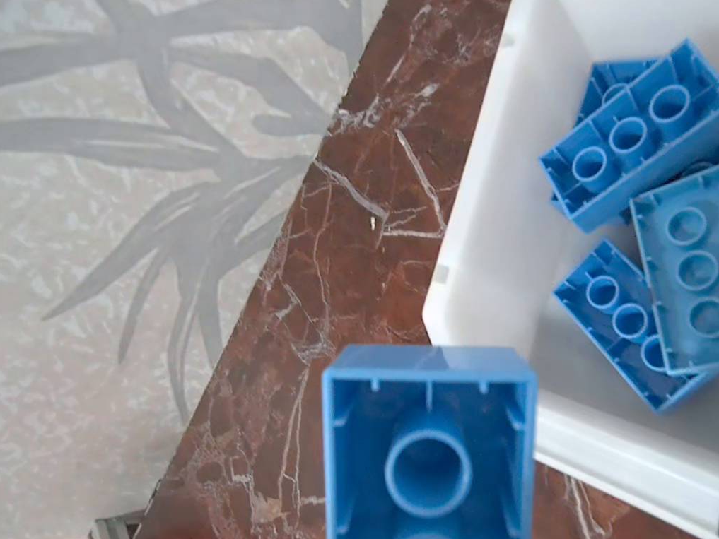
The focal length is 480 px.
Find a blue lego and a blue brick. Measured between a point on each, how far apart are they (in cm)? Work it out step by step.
Blue lego: at (689, 230), depth ~ 17.2 cm
Blue brick: at (666, 121), depth ~ 17.1 cm
Difference across the image ~ 3.7 cm
Depth difference = 17.2 - 17.1 = 0.1 cm
Straight-line distance = sqrt(difference across the image**2 + depth difference**2) = sqrt(3.7**2 + 0.1**2) = 3.7 cm
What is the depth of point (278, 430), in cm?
35.2
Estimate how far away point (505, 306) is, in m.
0.21
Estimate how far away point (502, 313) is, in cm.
21.0
